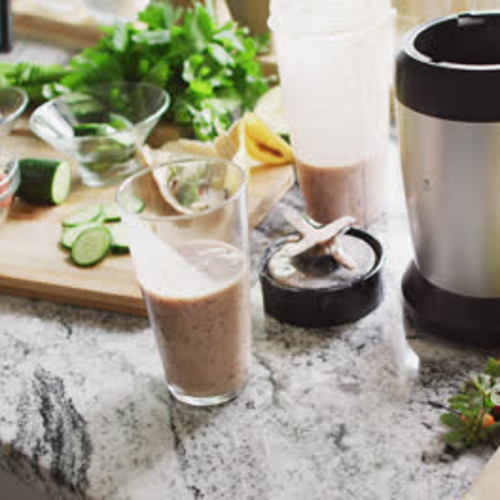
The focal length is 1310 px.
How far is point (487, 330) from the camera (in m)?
0.816
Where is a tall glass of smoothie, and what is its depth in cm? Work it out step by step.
Pixel: (194, 271)
Edge pixels: (178, 161), (213, 404)
Apparent size = √((213 - 178)² + (404 - 161)²) = 246 px
True size ≈ 14.6 cm
Distance from the camera = focal length × true size / apparent size = 1310 × 14.6 / 246 = 77.7 cm
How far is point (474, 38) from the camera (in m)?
0.813
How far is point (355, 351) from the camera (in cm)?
84.8
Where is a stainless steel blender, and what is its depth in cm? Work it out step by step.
Pixel: (487, 163)
Edge pixels: (472, 341), (499, 12)
Apparent size = √((499 - 472)² + (341 - 12)²) = 330 px
True size ≈ 19.7 cm
Distance from the camera = focal length × true size / apparent size = 1310 × 19.7 / 330 = 78.2 cm
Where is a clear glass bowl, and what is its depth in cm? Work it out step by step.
Pixel: (110, 139)
Edge pixels: (42, 139), (165, 110)
Apparent size = √((165 - 42)² + (139 - 110)²) = 126 px
True size ≈ 10.5 cm
Distance from the camera = focal length × true size / apparent size = 1310 × 10.5 / 126 = 109.2 cm
